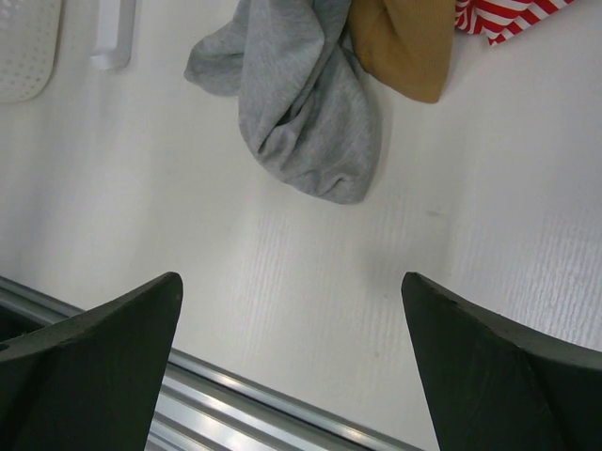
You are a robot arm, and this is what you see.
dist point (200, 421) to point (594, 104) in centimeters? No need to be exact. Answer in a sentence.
The straight-line distance between point (200, 421) and point (594, 104) is 40 cm.
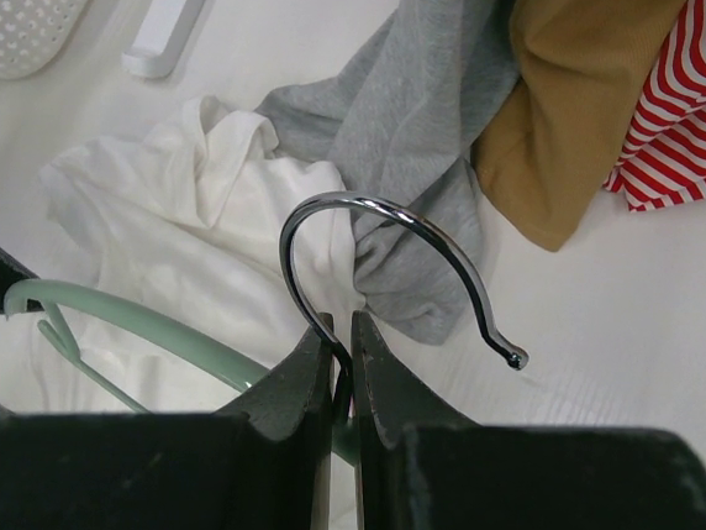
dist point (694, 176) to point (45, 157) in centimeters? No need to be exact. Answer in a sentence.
The straight-line distance between point (694, 176) and point (45, 157) is 47 cm.
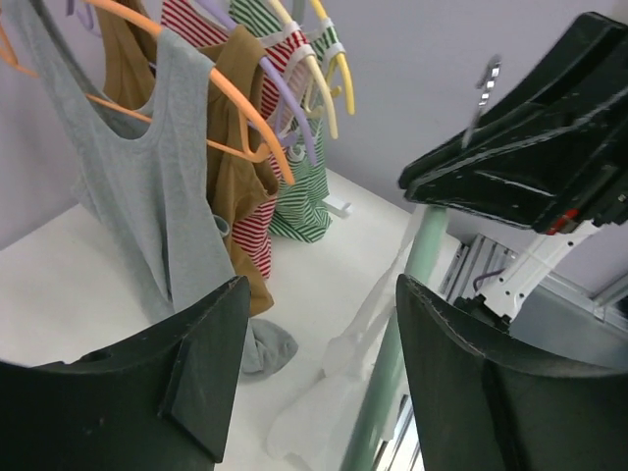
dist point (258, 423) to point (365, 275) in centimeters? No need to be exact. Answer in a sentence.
The straight-line distance between point (258, 423) and point (365, 275) is 35 cm.
